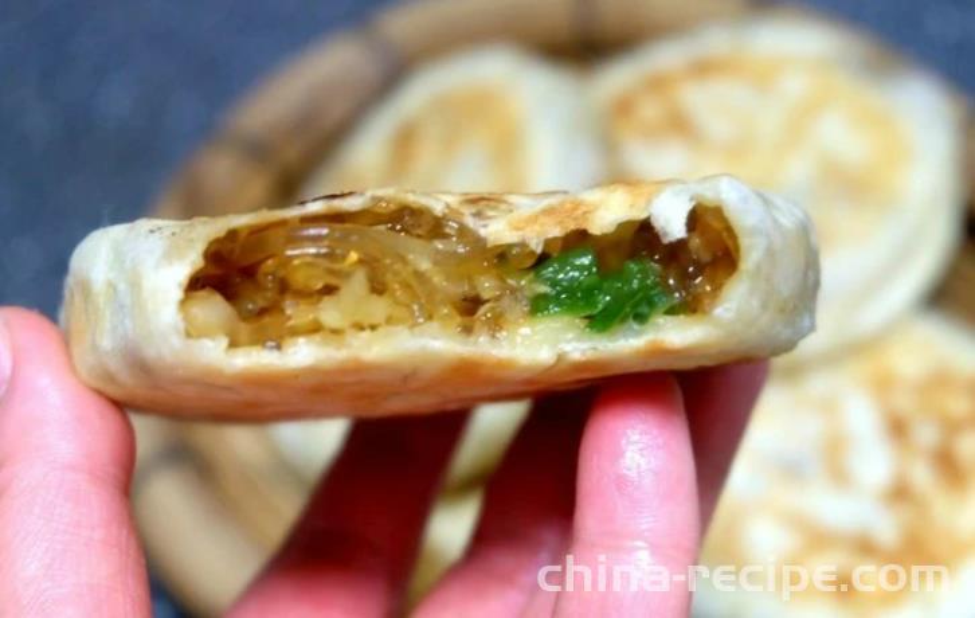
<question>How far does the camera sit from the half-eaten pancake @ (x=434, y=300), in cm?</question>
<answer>22.2 centimetres</answer>
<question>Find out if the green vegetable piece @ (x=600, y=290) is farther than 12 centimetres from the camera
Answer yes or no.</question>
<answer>Yes</answer>
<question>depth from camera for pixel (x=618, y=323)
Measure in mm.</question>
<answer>216 millimetres</answer>
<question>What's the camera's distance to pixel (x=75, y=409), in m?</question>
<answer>0.234 metres</answer>
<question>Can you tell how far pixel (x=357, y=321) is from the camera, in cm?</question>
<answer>21.7 centimetres</answer>
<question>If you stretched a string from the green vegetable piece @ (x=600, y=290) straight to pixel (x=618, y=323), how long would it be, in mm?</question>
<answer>5 millimetres</answer>
